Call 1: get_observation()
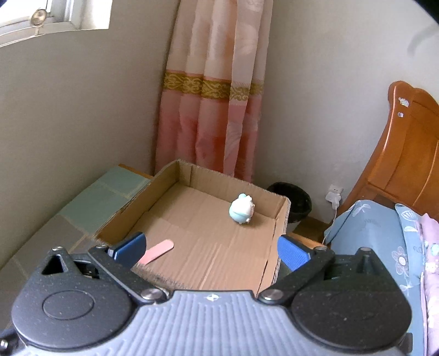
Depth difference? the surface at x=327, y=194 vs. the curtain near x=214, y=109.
~43.3 cm
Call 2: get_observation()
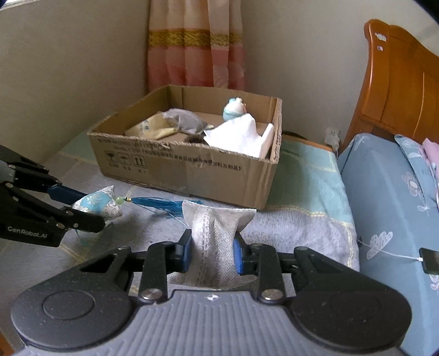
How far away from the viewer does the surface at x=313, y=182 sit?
~29.5 cm
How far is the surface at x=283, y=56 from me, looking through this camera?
~81.0 cm
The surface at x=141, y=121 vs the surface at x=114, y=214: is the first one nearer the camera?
nope
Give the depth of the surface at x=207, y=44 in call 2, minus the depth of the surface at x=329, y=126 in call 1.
-29.3 cm
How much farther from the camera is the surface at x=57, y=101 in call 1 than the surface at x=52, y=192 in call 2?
12.3 cm
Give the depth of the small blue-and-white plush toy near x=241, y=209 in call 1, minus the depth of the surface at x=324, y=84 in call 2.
-46.0 cm
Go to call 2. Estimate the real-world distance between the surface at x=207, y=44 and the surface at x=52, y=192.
~64.2 cm
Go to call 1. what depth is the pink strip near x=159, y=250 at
~32.0 cm
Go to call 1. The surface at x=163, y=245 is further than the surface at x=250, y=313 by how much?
~28.1 cm
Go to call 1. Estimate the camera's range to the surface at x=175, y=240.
~34.3 cm
